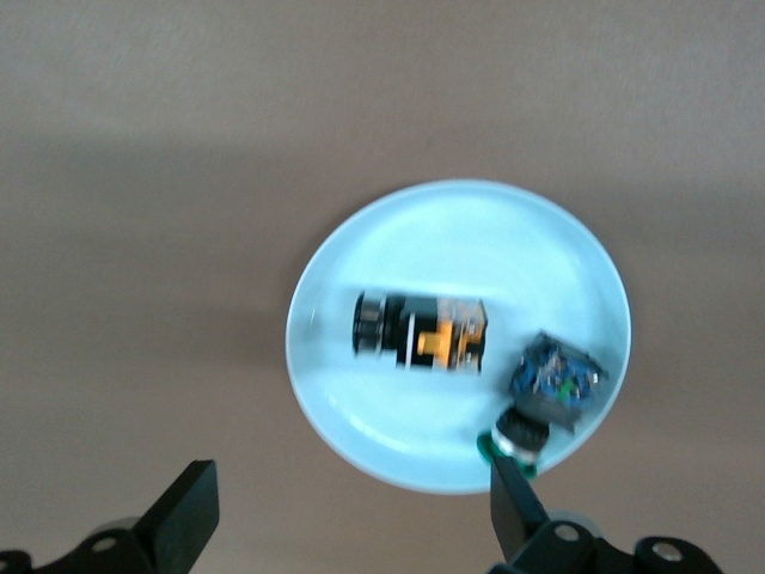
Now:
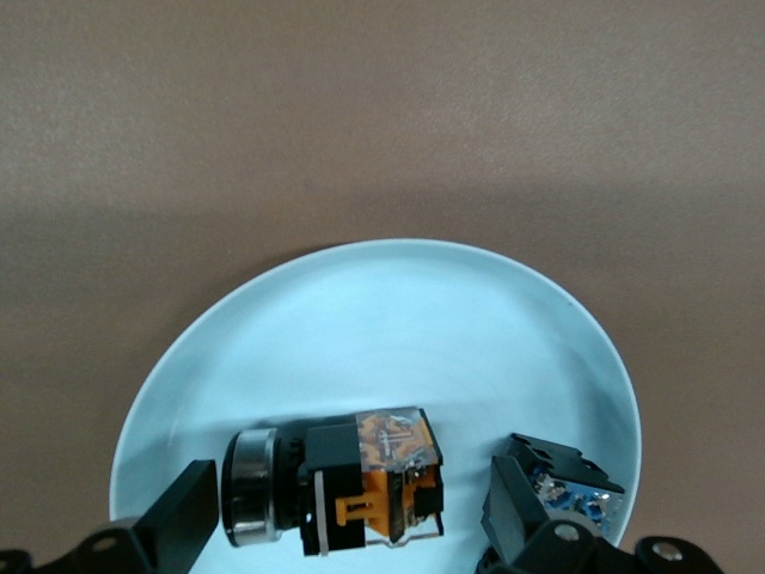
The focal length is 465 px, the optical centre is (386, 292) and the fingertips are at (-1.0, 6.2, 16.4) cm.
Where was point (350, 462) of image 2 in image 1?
[431, 313]
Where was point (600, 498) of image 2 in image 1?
[591, 377]
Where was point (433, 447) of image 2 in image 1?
[483, 317]
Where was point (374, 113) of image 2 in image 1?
[479, 96]
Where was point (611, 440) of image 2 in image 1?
[609, 346]
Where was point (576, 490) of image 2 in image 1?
[574, 365]
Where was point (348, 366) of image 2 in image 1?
[438, 262]
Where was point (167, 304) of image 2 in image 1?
[332, 206]
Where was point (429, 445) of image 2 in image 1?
[481, 316]
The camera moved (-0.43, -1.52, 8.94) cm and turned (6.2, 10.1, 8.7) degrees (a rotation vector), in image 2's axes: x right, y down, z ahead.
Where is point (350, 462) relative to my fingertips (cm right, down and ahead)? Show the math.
Match in image 1: (431, 313)
Lens distortion: small
Without the rotation = (431, 313) rotated by (-6.2, -10.1, -8.7) degrees = (356, 363)
Disparity in y = 363 - 462 = -99 px
Pixels from centre = 363 - 292 = 71 px
Depth = (focal length * move down - pixels from centre * move ahead) / disparity = (465 * (-1.52) - 71 * 8.94) / (-99) = (-706.8 - 634.74) / (-99) = -1341.54 / (-99) = 13.6 cm
Right of the camera = (x - centre x) * depth / focal length = (350 - 386) * 13.6 / 465 = -1.1 cm
Down from the camera = (y - centre y) * depth / focal length = (462 - 292) * 13.6 / 465 = 5.0 cm
From the fingertips = (right, down, depth) - fingertips = (-1.1, 5.0, 13.6) - (-1.0, 6.2, 16.4) = (-0.1, -1.2, -2.8) cm
If I closed now, would that point be between the fingertips? maybe
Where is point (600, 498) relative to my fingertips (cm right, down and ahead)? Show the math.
Match in image 1: (591, 377)
Lens distortion: small
Without the rotation = (591, 377) rotated by (-6.2, -10.1, -8.7) degrees = (516, 398)
Disparity in y = 398 - 498 = -100 px
Pixels from centre = 398 - 292 = 106 px
Depth = (focal length * move down - pixels from centre * move ahead) / disparity = (465 * (-1.52) - 106 * 8.94) / (-100) = (-706.8 - 947.64) / (-100) = -1654.44 / (-100) = 16.5 cm
Right of the camera = (x - centre x) * depth / focal length = (600 - 386) * 16.5 / 465 = 7.6 cm
Down from the camera = (y - centre y) * depth / focal length = (498 - 292) * 16.5 / 465 = 7.3 cm
From the fingertips = (right, down, depth) - fingertips = (7.6, 7.3, 16.5) - (-1.0, 6.2, 16.4) = (8.6, 1.1, 0.1) cm
If I closed now, would that point be between the fingertips? no
